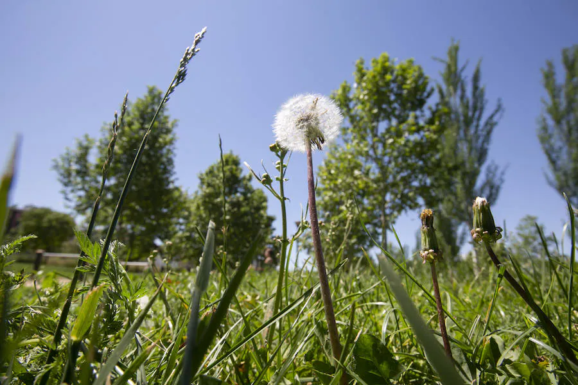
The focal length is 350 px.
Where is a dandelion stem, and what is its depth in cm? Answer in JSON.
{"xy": [322, 262], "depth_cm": 21.7}
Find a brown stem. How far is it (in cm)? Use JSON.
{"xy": [440, 312], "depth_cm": 20.6}
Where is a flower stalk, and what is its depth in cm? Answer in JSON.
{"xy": [432, 258], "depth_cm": 21.2}
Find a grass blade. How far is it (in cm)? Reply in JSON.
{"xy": [571, 267], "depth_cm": 19.8}
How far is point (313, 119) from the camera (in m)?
0.296
